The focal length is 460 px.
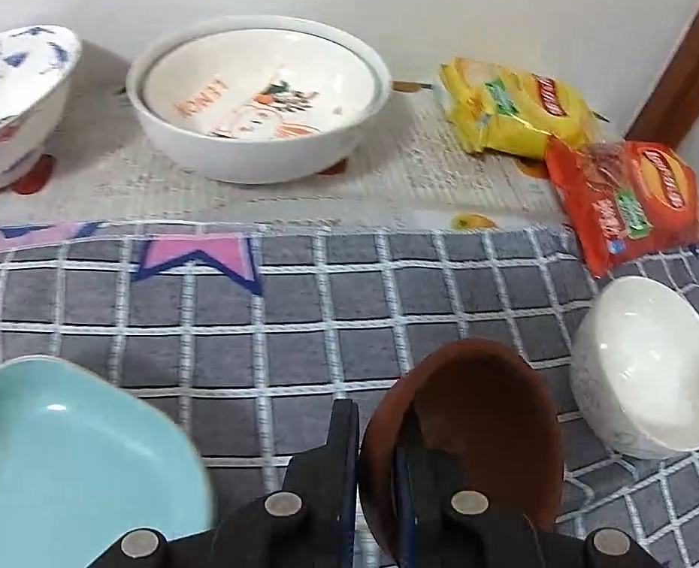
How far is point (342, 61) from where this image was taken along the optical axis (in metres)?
0.363

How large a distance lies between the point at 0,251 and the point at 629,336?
42.9 centimetres

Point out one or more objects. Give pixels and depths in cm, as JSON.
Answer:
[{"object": "big white bowl", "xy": [259, 98], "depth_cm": 37.6}, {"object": "teal plate", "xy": [64, 489], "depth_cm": 18.3}, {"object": "bench", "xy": [455, 181], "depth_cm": 37.3}, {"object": "cloth", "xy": [259, 346], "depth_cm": 26.1}, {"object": "plain white bowl", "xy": [650, 369], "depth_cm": 27.1}]

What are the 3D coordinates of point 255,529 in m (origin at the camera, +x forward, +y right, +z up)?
(0.069, -0.016, -0.041)

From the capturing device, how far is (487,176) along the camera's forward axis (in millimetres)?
385

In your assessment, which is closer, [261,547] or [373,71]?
[261,547]

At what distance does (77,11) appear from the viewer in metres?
0.313

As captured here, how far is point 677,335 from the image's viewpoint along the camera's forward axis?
26.5 centimetres

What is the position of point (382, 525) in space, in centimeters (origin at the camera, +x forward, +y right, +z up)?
(9.5, 0.7, -5.5)

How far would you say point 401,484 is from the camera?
85mm

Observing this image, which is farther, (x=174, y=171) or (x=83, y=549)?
(x=174, y=171)

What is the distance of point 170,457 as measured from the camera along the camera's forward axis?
0.187m

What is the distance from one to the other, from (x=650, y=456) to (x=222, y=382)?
0.251m

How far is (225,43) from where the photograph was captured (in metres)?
0.359

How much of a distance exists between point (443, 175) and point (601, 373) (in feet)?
0.707

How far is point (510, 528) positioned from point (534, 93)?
0.430 meters

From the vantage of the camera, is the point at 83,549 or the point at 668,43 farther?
the point at 668,43

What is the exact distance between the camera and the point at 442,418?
12.9cm
